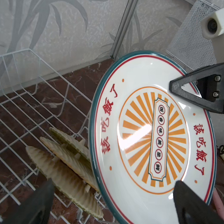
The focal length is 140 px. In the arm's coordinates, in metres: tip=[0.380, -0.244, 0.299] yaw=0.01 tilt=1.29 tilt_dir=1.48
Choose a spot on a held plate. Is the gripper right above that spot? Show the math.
Held plate: at (151, 135)
Going straight down, the gripper lands at: (101, 202)
Gap right in the image ~ 0.059 m
Gap up in the image ~ 0.073 m
Image right, in the arm's axes = (cos(yaw), sin(yaw)) = (cos(0.01), sin(0.01)) = (1.000, 0.010)
Image up, in the arm's axes = (-sin(yaw), cos(yaw)) = (-0.010, 1.000)
Move = gap right * image right + gap up * image up = 0.059 * (1.000, 0.010) + 0.073 * (-0.010, 1.000) = (0.058, 0.074) m
Goal = tip + move = (0.380, -0.244) + (0.058, 0.074) = (0.438, -0.170) m
Length of the move = sqrt(0.058**2 + 0.074**2) = 0.094 m
Lined up (within 0.02 m)? 0.094 >= 0.02, so no
